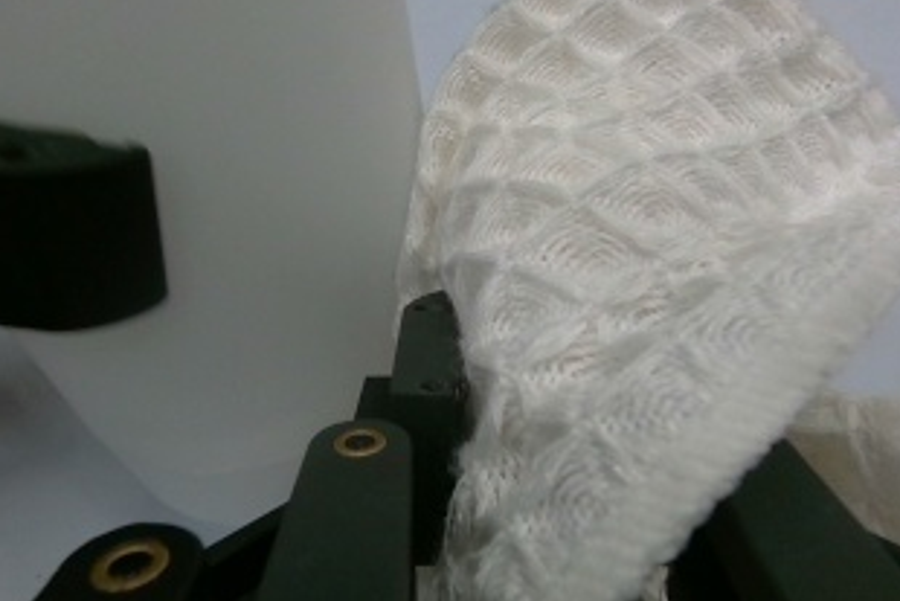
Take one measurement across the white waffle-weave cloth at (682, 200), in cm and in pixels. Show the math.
Real span ≈ 8.4 cm
Endpoints: (450, 502), (817, 26)
Apparent span = sqrt((817 - 450)^2 + (502 - 26)^2) = 601 px
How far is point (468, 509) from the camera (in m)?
0.077
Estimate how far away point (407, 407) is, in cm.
8.3
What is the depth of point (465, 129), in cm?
10.8
